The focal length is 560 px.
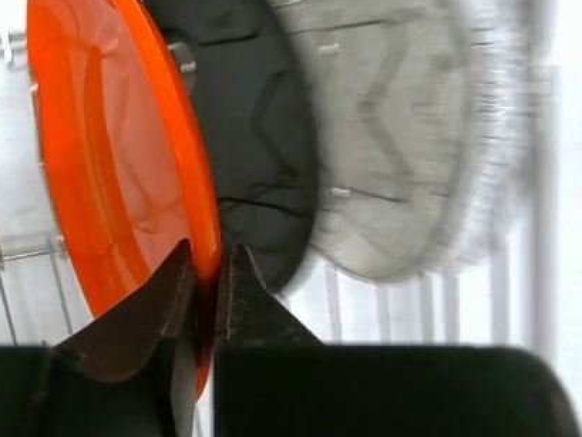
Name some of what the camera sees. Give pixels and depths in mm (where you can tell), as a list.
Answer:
- clear plate (407,123)
- black plate (244,130): 212 mm
- orange-red plate (108,151): 205 mm

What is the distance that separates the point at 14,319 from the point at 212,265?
0.239 m

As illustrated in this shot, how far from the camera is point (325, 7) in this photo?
24.8 cm

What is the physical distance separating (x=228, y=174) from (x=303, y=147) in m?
0.049

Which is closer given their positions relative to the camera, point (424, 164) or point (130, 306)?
point (130, 306)

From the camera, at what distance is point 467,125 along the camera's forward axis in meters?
0.197

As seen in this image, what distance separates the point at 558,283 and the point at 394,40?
26.2 centimetres

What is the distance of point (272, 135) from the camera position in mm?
200

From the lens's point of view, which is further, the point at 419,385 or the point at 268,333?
the point at 268,333

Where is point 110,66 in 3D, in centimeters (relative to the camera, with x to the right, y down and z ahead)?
(-6.0, -5.1, 18.0)

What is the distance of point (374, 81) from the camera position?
0.237 m

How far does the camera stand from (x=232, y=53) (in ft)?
0.669

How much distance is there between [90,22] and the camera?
0.571 feet

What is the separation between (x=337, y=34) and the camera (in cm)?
24.9

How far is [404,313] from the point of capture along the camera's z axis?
0.380m

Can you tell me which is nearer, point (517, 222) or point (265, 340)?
point (265, 340)

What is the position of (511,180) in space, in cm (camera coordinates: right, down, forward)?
(7.9, -1.4, 21.0)

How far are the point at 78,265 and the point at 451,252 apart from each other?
0.154 metres
